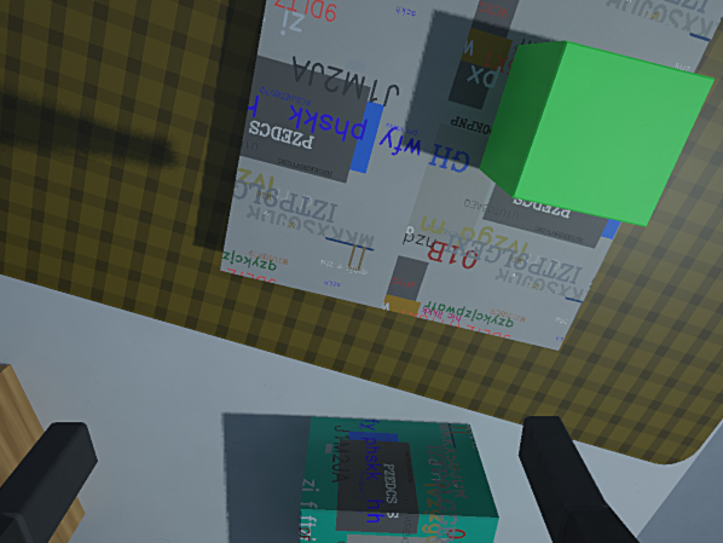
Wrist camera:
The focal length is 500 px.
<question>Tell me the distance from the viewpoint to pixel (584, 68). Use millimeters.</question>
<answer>139 mm</answer>
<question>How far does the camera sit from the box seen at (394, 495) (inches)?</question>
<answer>8.7 in</answer>
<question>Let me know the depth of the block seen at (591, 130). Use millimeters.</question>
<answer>145 mm</answer>
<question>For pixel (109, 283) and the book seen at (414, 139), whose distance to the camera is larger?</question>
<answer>Pixel (109, 283)</answer>
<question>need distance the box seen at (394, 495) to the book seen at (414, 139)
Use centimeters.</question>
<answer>15.2 cm</answer>
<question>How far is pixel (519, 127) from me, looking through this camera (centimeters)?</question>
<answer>15.9 cm</answer>
